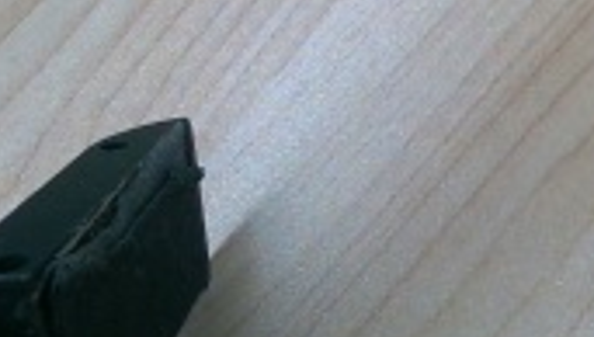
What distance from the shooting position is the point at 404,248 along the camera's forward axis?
103 millimetres

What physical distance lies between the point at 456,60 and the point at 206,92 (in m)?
0.038

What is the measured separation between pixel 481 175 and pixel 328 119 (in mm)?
24

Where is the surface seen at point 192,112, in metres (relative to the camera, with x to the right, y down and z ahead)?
(-0.015, -0.008, 0.117)

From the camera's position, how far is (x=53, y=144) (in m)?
0.119

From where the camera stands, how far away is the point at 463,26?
116mm

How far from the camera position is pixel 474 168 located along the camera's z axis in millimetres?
106

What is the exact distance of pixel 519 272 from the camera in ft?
0.322

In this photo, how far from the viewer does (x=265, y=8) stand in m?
0.123

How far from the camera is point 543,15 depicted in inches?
4.52

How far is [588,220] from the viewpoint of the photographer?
99 mm

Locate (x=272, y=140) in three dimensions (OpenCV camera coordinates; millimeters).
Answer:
(-3, -4, 113)

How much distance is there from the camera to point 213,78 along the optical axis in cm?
11.9

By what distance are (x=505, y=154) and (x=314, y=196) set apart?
0.028 meters

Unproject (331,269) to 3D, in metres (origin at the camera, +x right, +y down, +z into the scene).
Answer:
(0.005, 0.014, 0.103)

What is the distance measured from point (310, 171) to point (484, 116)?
0.088ft
